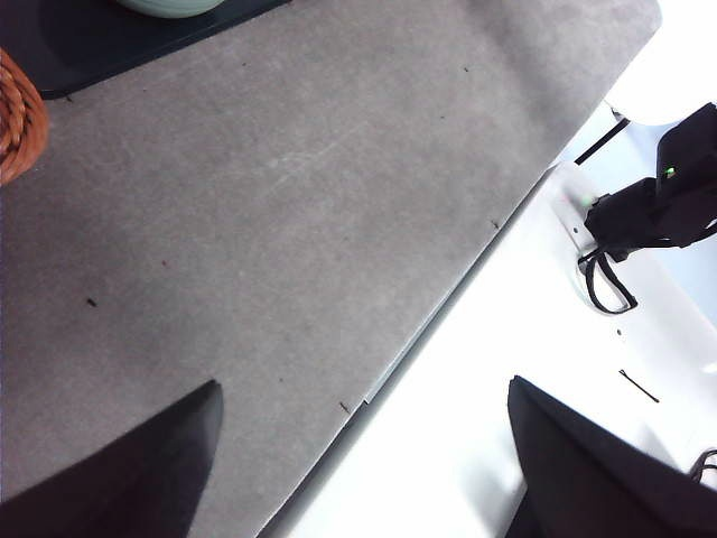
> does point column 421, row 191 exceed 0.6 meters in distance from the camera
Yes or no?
No.
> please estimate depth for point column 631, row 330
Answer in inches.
Close to 19.8 inches.
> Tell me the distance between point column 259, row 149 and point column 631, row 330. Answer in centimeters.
That's roughly 39.4 centimeters.
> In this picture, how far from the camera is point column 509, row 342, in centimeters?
Estimated at 41.6 centimeters.
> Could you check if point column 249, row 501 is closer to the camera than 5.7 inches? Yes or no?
No.
